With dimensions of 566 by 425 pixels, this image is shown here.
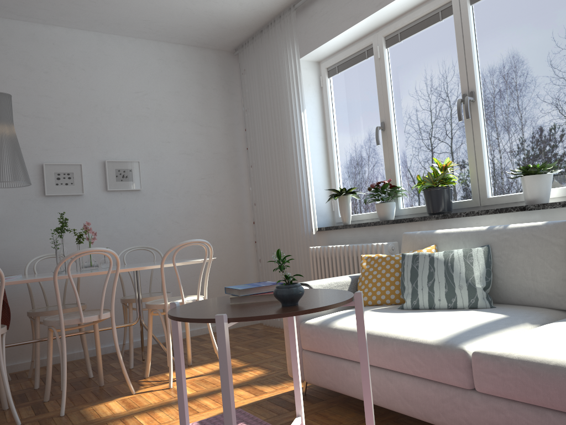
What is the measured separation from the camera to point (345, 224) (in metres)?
4.00

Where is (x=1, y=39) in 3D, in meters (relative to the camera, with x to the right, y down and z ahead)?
(-2.33, -1.51, 4.07)

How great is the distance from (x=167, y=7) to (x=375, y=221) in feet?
8.23

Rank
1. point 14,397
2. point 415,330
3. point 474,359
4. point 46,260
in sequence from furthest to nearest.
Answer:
point 46,260, point 14,397, point 415,330, point 474,359

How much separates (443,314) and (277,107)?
285cm

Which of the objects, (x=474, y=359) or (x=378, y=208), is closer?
(x=474, y=359)

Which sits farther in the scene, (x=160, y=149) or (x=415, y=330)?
(x=160, y=149)

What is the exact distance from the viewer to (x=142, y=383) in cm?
325

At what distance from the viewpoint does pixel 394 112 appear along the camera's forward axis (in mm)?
3805

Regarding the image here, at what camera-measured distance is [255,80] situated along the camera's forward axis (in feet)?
15.9

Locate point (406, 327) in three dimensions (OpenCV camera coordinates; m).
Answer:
(0.53, 0.45, 2.09)

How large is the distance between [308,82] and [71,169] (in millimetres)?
2211

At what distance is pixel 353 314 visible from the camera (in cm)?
250

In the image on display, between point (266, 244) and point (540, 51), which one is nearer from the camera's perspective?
point (540, 51)

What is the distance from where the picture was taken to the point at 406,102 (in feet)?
12.1

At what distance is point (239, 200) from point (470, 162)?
259cm

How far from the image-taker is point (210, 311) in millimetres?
1504

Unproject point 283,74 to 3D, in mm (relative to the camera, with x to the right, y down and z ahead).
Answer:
(2, -1319, 4429)

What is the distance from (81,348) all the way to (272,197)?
216cm

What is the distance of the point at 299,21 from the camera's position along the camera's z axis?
14.2ft

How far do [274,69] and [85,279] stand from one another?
2536 millimetres

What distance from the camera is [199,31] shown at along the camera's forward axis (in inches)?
184

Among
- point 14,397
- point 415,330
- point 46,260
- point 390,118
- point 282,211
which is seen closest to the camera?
point 415,330
